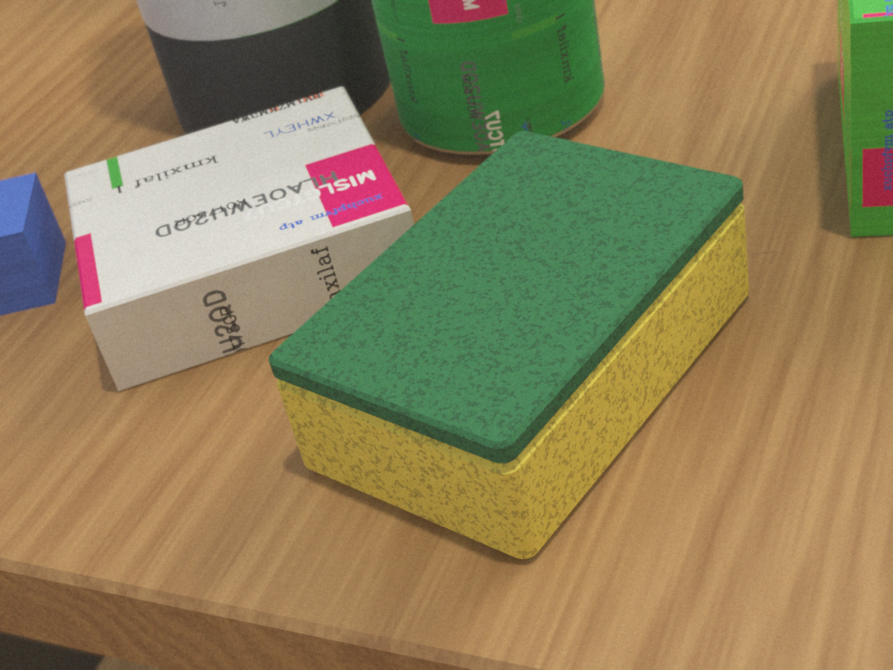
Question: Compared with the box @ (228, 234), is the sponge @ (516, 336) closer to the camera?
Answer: yes

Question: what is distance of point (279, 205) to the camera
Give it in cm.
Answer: The distance from the camera to point (279, 205) is 36.5cm.

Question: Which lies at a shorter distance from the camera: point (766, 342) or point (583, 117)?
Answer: Of the two, point (766, 342) and point (583, 117), the one nearest the camera is point (766, 342).

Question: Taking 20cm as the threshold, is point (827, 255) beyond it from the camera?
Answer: yes

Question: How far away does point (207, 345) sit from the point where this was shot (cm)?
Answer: The scene depth at point (207, 345) is 35.9cm.

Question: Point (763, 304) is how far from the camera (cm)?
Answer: The camera is separated from point (763, 304) by 33.9cm.

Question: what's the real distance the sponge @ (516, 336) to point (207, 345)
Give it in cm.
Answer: A straight line from the sponge @ (516, 336) to point (207, 345) would be 10.3cm long.

